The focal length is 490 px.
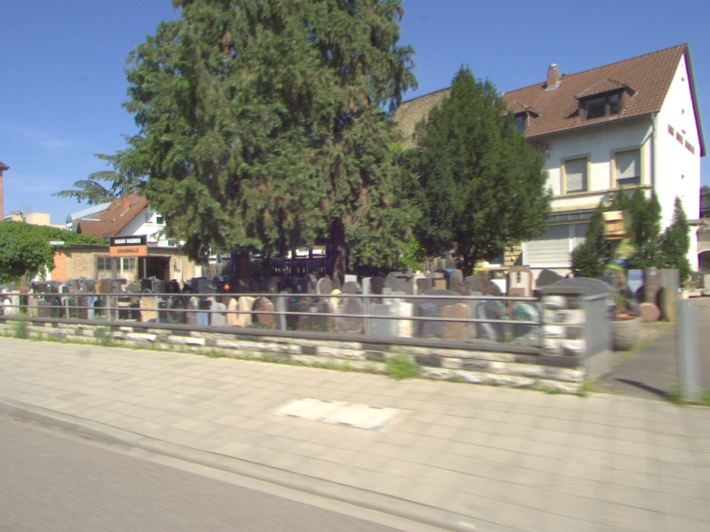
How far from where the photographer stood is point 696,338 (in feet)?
31.1

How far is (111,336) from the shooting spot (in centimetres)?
954

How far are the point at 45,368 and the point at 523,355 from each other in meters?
7.19

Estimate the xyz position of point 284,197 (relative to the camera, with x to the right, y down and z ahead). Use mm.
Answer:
(-1772, -1644, 12238)

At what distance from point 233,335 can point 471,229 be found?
11.8m

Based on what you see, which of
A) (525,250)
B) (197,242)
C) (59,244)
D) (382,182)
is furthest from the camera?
(59,244)

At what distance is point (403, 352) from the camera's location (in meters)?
6.46

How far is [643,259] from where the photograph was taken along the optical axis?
1514 cm

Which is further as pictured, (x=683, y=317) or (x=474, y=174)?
(x=474, y=174)

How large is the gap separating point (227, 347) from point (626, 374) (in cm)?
569

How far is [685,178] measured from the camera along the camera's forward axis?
3024 centimetres

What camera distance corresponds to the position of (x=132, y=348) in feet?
29.7

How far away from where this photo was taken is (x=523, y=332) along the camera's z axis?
5.77 metres

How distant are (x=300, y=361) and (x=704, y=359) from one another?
5877 millimetres

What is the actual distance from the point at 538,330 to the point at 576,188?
2155cm

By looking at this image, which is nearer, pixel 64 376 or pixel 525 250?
pixel 64 376

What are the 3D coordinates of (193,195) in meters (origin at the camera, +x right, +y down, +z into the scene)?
(-3.97, -1.68, 11.90)

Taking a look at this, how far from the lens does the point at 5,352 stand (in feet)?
29.9

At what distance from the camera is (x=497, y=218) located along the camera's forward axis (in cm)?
1752

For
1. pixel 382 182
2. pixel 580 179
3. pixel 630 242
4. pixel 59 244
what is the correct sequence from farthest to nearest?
pixel 59 244 → pixel 580 179 → pixel 382 182 → pixel 630 242

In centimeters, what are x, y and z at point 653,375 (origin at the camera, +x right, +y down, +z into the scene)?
(378, 134, 640)

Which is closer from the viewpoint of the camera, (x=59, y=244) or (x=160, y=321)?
(x=160, y=321)

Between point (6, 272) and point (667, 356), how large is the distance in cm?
3641
